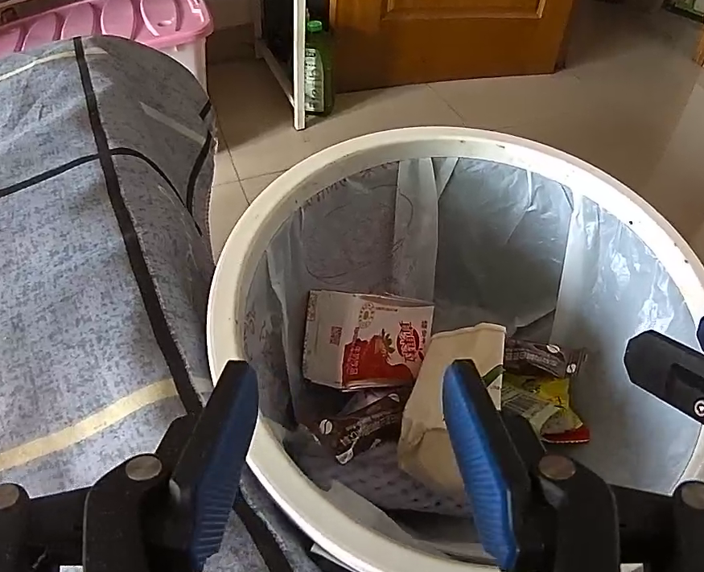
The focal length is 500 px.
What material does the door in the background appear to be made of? Wood
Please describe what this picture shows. A gripper with blue-faced fingers is positioned over a round, lined bin containing discarded cartons and wrappers, beside a surface covered in grey patterned fabric on a tiled floor.
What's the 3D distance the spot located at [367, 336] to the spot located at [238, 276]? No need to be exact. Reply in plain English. Somewhere around 92 mm.
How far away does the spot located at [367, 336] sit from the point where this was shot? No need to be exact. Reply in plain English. About 266 mm from the camera.
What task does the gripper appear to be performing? Handling rubbish at a bin
